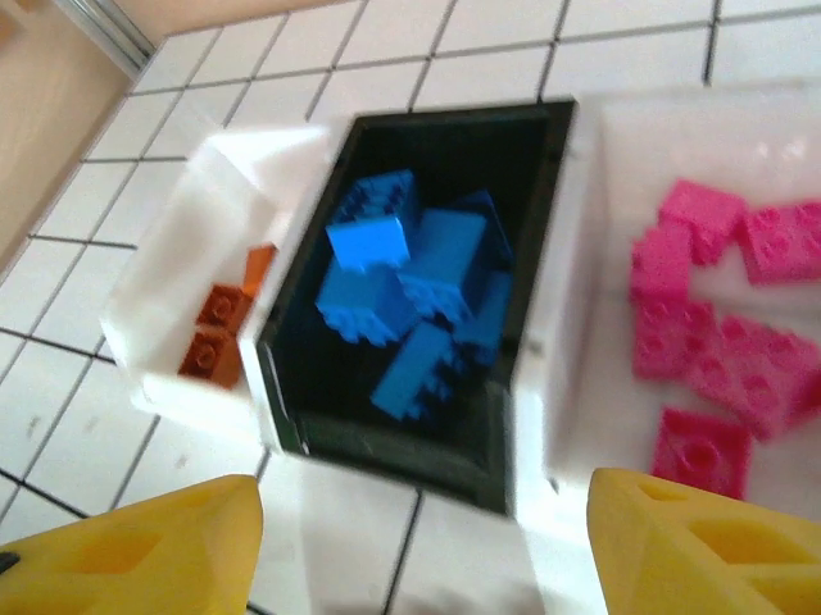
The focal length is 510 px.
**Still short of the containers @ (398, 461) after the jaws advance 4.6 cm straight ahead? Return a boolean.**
true

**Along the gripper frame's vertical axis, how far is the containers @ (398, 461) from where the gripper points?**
The gripper should go 8.7 cm down.

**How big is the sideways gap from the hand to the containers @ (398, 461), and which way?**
Close to 0.8 cm to the left.

